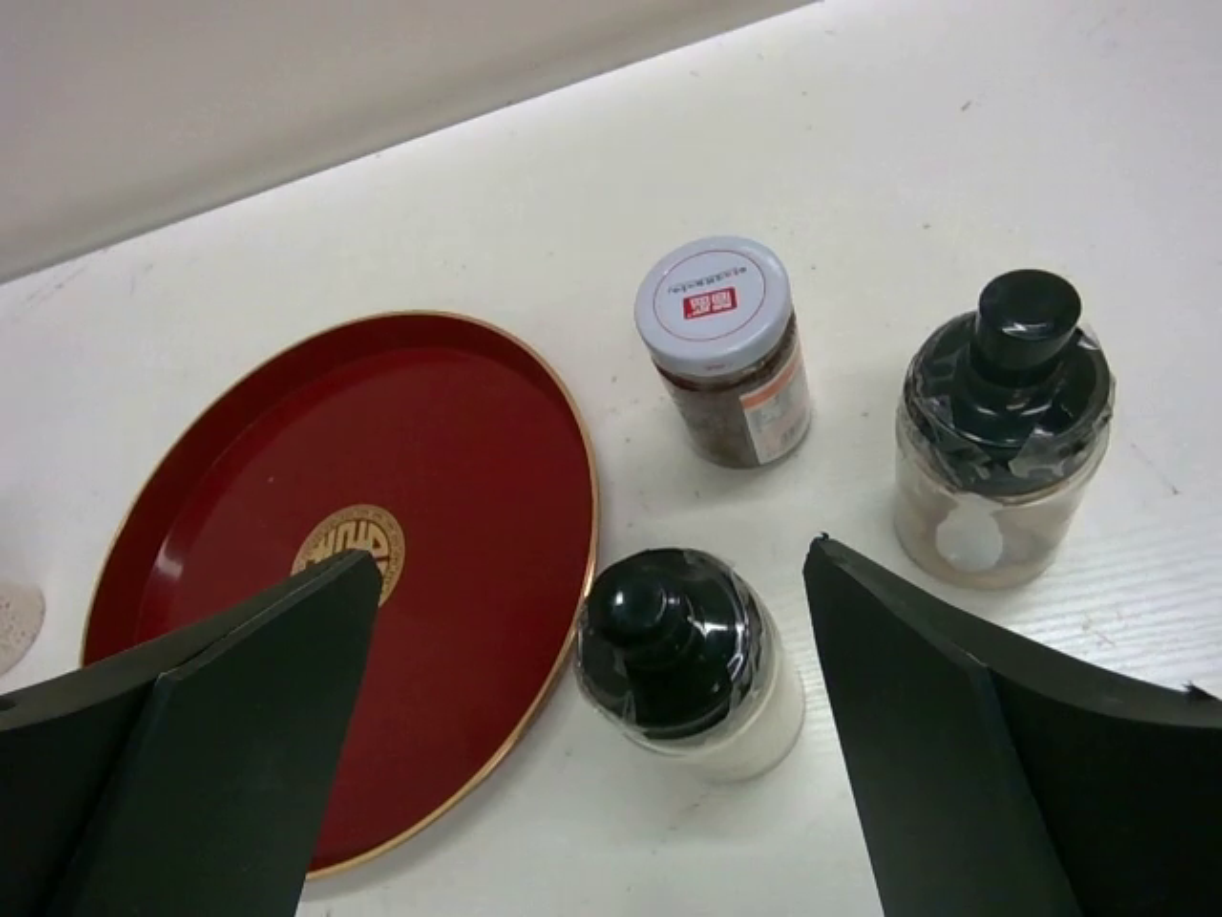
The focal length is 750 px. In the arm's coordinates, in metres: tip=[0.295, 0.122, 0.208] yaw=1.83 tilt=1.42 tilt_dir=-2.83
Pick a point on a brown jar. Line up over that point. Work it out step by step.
Brown jar: pixel (726, 354)
Spot straight below the gripper: (660, 638)
Gap right in the image ≈ 0.017 m
Gap up in the image ≈ 0.121 m
Image right, in the arm's axes = (cos(yaw), sin(yaw)) = (cos(1.83), sin(1.83)) = (-0.256, 0.967)
Image up, in the arm's axes = (-sin(yaw), cos(yaw)) = (-0.967, -0.256)
Move = gap right * image right + gap up * image up = 0.017 * (-0.256, 0.967) + 0.121 * (-0.967, -0.256) = (-0.121, -0.015) m
Target = tip + move = (0.295, 0.122) + (-0.121, -0.015) = (0.174, 0.107) m
Distance to move = sqrt((-0.121)^2 + (-0.015)^2) = 0.122 m
Lined up already (within 0.02 m)? 0.122 >= 0.02, so no
